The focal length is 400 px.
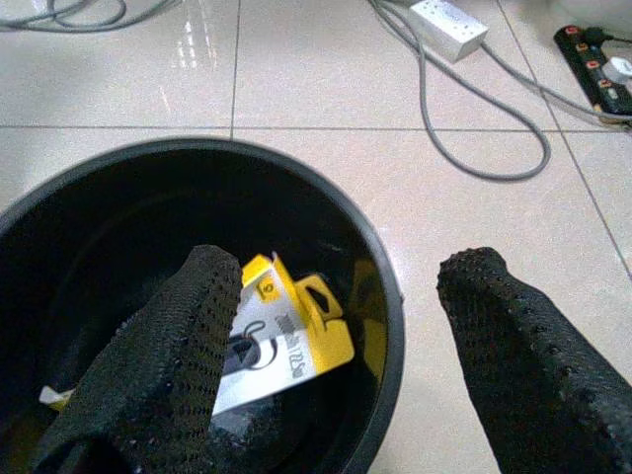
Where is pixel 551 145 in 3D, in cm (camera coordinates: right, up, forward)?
(38.4, 14.4, 64.8)

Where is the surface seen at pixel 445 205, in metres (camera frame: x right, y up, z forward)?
(0.186, 0.040, 0.571)

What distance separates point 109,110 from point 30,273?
433mm

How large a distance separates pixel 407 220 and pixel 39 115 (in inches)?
22.61

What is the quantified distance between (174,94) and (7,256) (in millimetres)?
467

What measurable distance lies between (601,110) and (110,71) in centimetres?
84.4

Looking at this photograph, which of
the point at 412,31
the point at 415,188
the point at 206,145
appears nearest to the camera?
the point at 206,145

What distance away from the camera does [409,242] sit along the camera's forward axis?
53.7 centimetres

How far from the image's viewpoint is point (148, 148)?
27.0 cm

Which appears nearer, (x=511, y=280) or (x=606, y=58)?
(x=511, y=280)

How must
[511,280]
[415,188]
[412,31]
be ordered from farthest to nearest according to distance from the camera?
[412,31] > [415,188] > [511,280]

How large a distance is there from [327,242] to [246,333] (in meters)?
0.090

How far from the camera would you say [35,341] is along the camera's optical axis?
28.9cm

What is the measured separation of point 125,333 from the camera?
0.222 feet

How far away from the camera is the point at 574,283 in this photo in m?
0.525

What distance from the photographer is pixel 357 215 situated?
0.246 metres

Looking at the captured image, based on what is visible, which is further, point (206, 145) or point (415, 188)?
point (415, 188)

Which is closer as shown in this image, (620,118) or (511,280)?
(511,280)

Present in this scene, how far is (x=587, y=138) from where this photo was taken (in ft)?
2.176

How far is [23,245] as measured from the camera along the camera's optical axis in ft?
0.846

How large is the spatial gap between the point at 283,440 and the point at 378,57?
2.111 feet

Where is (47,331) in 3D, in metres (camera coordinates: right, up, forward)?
(-0.202, -0.073, 0.300)

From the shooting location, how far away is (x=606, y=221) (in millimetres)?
582
